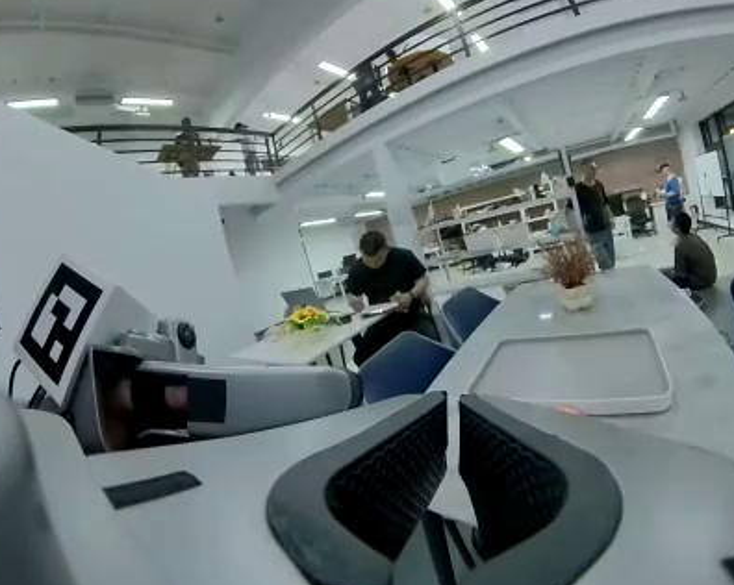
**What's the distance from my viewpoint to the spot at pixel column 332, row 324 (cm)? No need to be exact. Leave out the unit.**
155

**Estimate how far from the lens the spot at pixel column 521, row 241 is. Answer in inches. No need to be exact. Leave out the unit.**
100

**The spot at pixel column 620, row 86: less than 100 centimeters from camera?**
no

